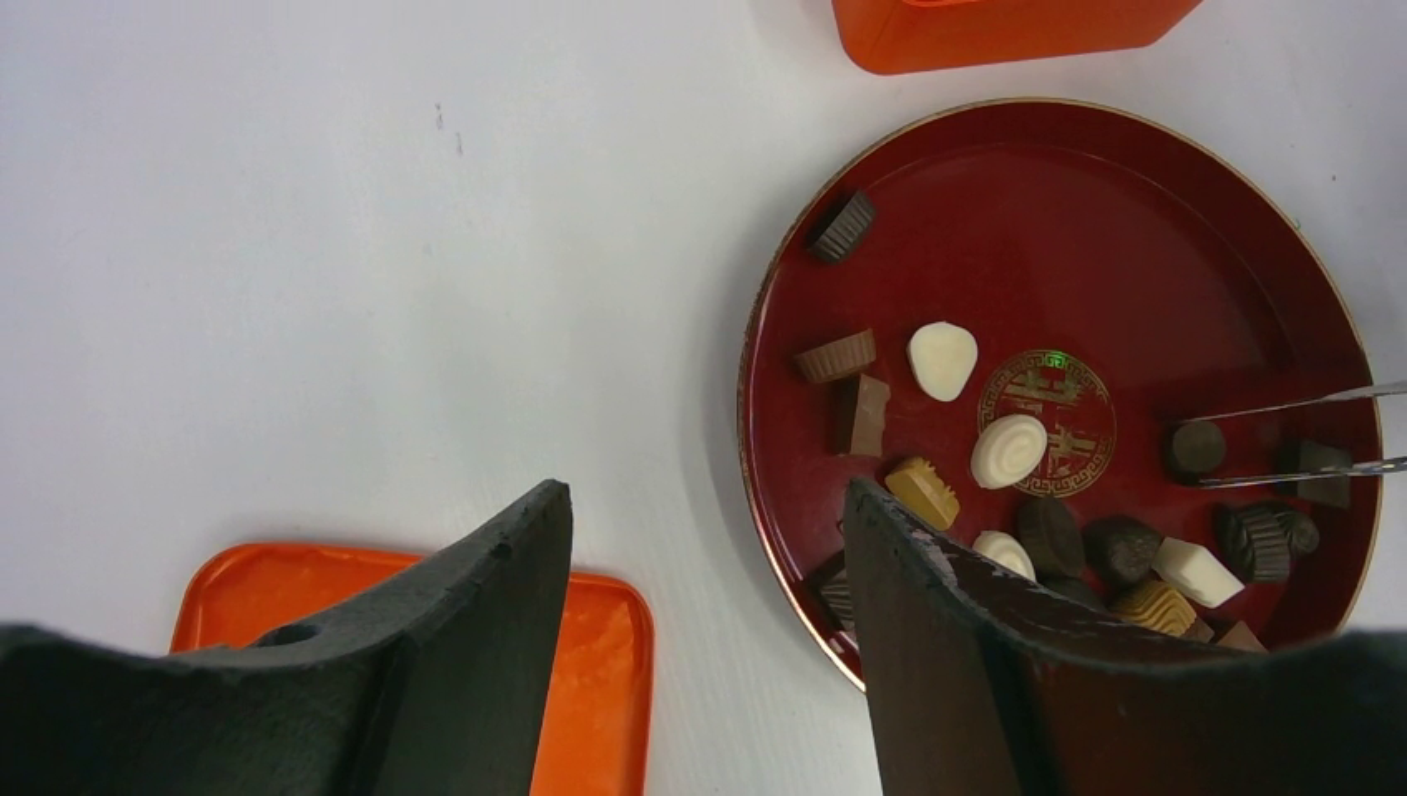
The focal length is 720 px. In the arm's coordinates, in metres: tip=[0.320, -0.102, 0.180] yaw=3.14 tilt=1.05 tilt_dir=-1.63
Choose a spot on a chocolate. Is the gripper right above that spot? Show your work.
Chocolate: pixel (1047, 529)
Where the gripper would land: (675, 507)
Offset right in the image ≈ 0.162 m
Offset up in the image ≈ -0.012 m
Image right, in the arm's axes = (cos(yaw), sin(yaw)) = (cos(3.14), sin(3.14)) = (-1.000, 0.002)
Image up, in the arm's axes = (-sin(yaw), cos(yaw)) = (-0.002, -1.000)
Move = offset right × image right + offset up × image up = 0.162 × (-1.000, 0.002) + (-0.012) × (-0.002, -1.000) = (-0.162, 0.012) m
Goal = tip + move = (0.320, -0.102) + (-0.162, 0.012) = (0.158, -0.090) m
Length of the move = √((-0.162)² + 0.012²) = 0.162 m
Lined up (within 0.02 m)? 0.162 ≥ 0.02, so no
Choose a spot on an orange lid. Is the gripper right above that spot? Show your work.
Orange lid: pixel (266, 584)
Where the gripper would land: (675, 507)
Offset right in the image ≈ -0.167 m
Offset up in the image ≈ -0.030 m
Image right, in the arm's axes = (cos(yaw), sin(yaw)) = (cos(3.14), sin(3.14)) = (-1.000, 0.002)
Image up, in the arm's axes = (-sin(yaw), cos(yaw)) = (-0.002, -1.000)
Move = offset right × image right + offset up × image up = -0.167 × (-1.000, 0.002) + (-0.030) × (-0.002, -1.000) = (0.167, 0.030) m
Goal = tip + move = (0.320, -0.102) + (0.167, 0.030) = (0.487, -0.072) m
Length of the move = √(0.167² + 0.030²) = 0.170 m
Lined up (within 0.02 m)? 0.170 ≥ 0.02, so no
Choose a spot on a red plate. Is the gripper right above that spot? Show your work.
Red plate: pixel (1072, 236)
Where the gripper would land: (675, 507)
Offset right in the image ≈ 0.196 m
Offset up in the image ≈ 0.130 m
Image right, in the arm's axes = (cos(yaw), sin(yaw)) = (cos(3.14), sin(3.14)) = (-1.000, 0.002)
Image up, in the arm's axes = (-sin(yaw), cos(yaw)) = (-0.002, -1.000)
Move = offset right × image right + offset up × image up = 0.196 × (-1.000, 0.002) + 0.130 × (-0.002, -1.000) = (-0.196, -0.130) m
Goal = tip + move = (0.320, -0.102) + (-0.196, -0.130) = (0.124, -0.232) m
Length of the move = √((-0.196)² + (-0.130)²) = 0.235 m
Lined up (within 0.02 m)? 0.235 ≥ 0.02, so no
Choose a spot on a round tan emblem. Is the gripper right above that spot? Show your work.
Round tan emblem: pixel (1042, 385)
Where the gripper would land: (675, 507)
Offset right in the image ≈ 0.173 m
Offset up in the image ≈ 0.054 m
Image right, in the arm's axes = (cos(yaw), sin(yaw)) = (cos(3.14), sin(3.14)) = (-1.000, 0.002)
Image up, in the arm's axes = (-sin(yaw), cos(yaw)) = (-0.002, -1.000)
Move = offset right × image right + offset up × image up = 0.173 × (-1.000, 0.002) + 0.054 × (-0.002, -1.000) = (-0.173, -0.054) m
Goal = tip + move = (0.320, -0.102) + (-0.173, -0.054) = (0.147, -0.156) m
Length of the move = √((-0.173)² + (-0.054)²) = 0.181 m
Lined up (within 0.02 m)? 0.181 ≥ 0.02, so no
